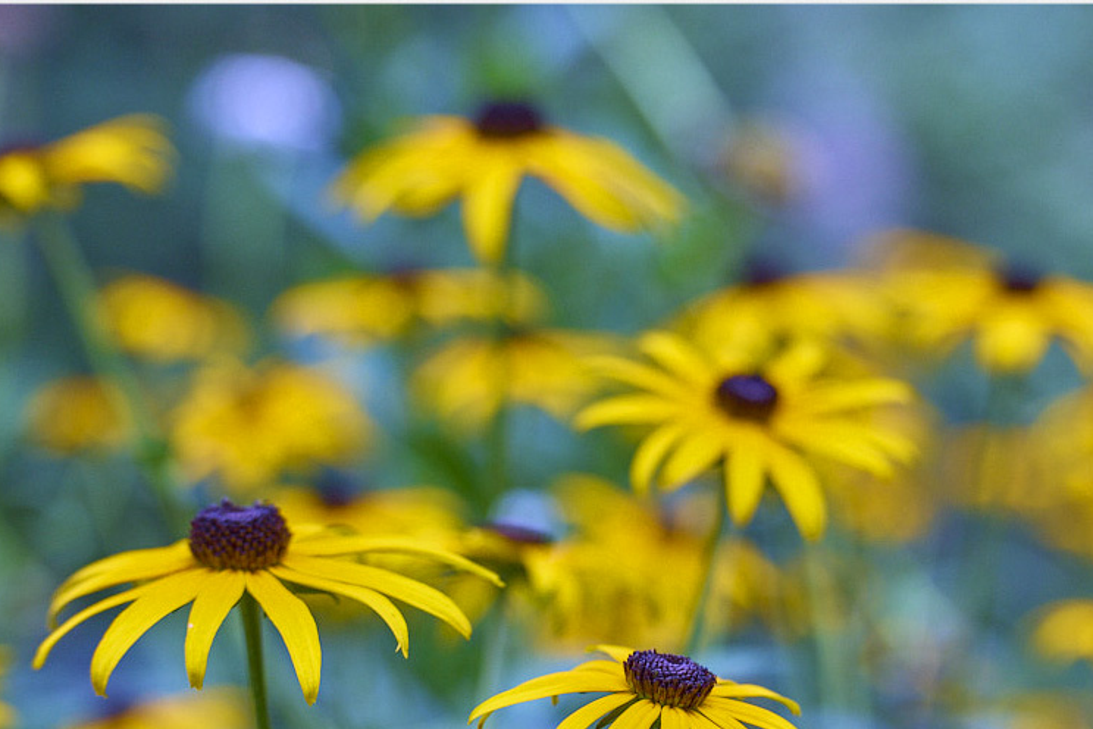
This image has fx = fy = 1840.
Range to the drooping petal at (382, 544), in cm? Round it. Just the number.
26
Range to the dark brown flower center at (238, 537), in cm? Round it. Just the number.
25
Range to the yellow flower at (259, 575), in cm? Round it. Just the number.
25
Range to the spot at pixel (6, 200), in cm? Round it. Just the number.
33
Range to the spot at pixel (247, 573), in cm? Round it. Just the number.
25
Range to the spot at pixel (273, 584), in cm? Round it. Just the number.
25
